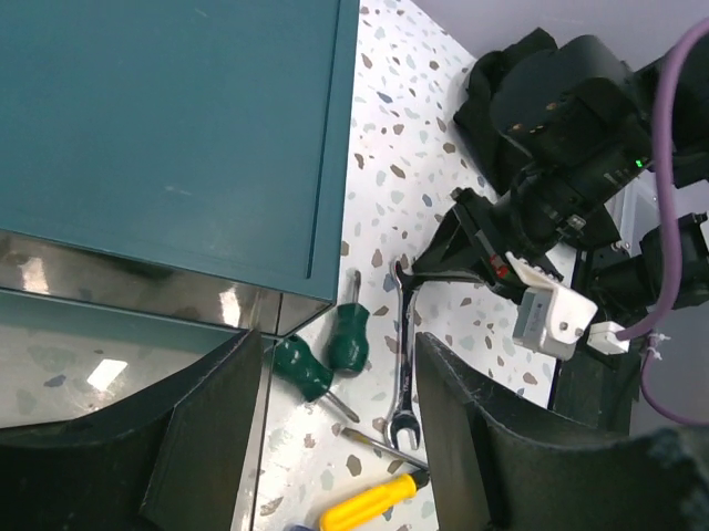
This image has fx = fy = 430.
Query: The spot at (597, 282) is how far from the camera (centimeters)?
Result: 54.6
Query: Distance of the spot at (687, 355) from the lens (centimeters)?
Result: 60.6
Query: For this image, determine the depth of the spot at (125, 389). Report lengths in centimeters.
Result: 28.5
